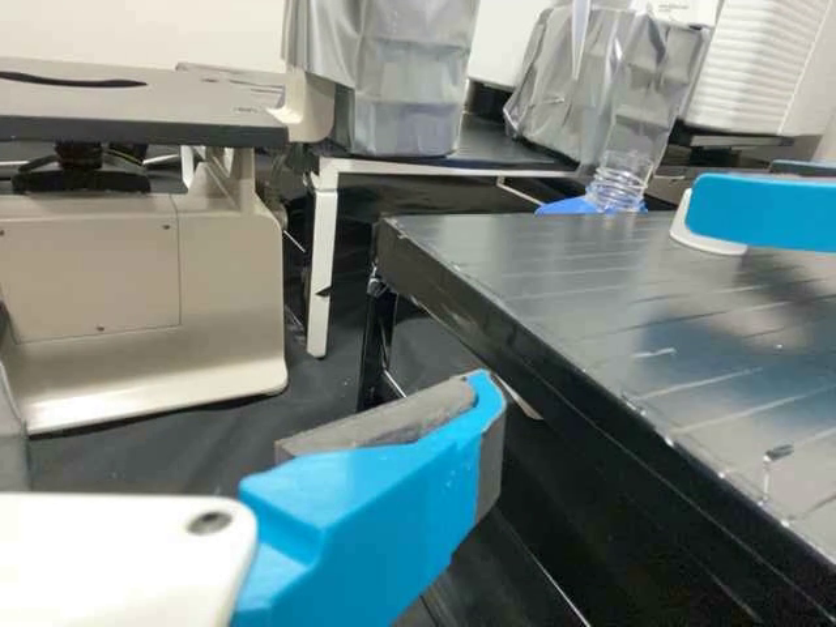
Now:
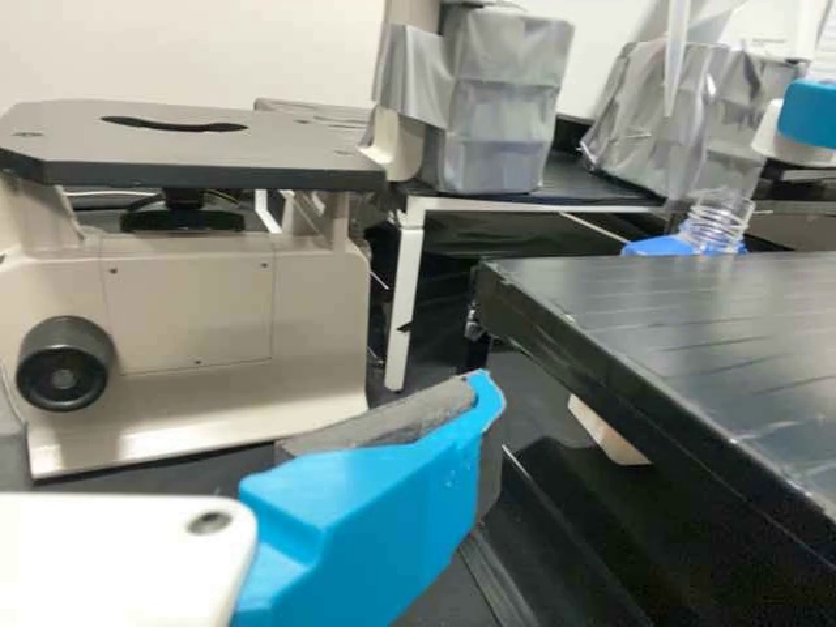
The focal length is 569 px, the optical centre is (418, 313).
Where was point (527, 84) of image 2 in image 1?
[435, 43]
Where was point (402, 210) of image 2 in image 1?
[315, 172]
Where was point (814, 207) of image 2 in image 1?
[723, 172]
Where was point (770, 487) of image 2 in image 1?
[613, 410]
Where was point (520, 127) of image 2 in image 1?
[431, 88]
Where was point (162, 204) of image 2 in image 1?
[57, 165]
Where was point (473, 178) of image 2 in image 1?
[386, 139]
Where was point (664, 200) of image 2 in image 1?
[578, 164]
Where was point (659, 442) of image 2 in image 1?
[528, 378]
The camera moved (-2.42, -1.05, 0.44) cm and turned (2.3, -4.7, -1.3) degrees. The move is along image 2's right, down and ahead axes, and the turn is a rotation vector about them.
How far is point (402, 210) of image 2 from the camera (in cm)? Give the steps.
Match in image 1: (315, 172)
Lens distortion: small
With the camera's turn undone = (315, 172) rotated by (-2.3, 4.7, 1.3) degrees = (366, 196)
Disparity in x = 366 - 402 = -36 px
Pixels from centre = 366 - 418 = -52 px
Depth = (focal length × move right - pixels from centre × move ahead) / disparity = (569 × (-2.42) - (-52) × 0.44) / (-36) = (-1376.98 - (-22.88)) / (-36) = -1354.1 / (-36) = 37.6 cm
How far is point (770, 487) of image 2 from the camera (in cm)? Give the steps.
Match in image 1: (613, 410)
Lens distortion: small
With the camera's turn undone = (613, 410) rotated by (-2.3, 4.7, 1.3) degrees = (666, 442)
Disparity in x = 666 - 770 = -104 px
Pixels from centre = 666 - 418 = 248 px
Depth = (focal length × move right - pixels from centre × move ahead) / disparity = (569 × (-2.42) - 248 × 0.44) / (-104) = (-1376.98 - 109.12) / (-104) = -1486.1 / (-104) = 14.3 cm
